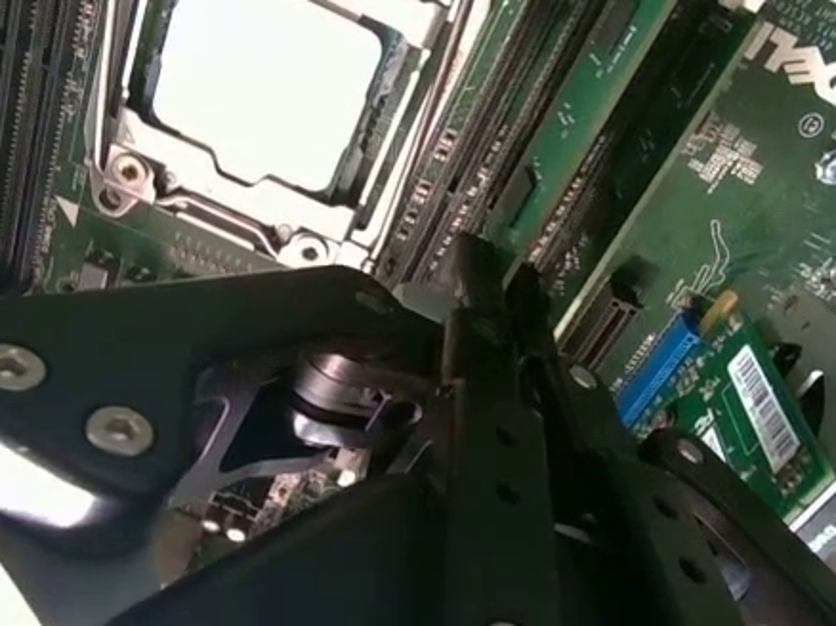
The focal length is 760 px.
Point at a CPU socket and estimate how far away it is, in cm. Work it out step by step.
Position in the image: (292, 20)
Edges: (104, 43), (457, 85)
Size in the image = √((457 − 104)² + (85 − 43)²) = 355 px
Physical size ≈ 7.9 cm
Depth = focal length × physical size / size in the image = 760 × 7.9 / 355 = 16.9 cm
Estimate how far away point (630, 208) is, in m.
0.146
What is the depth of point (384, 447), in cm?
11.6
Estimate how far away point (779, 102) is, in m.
0.160
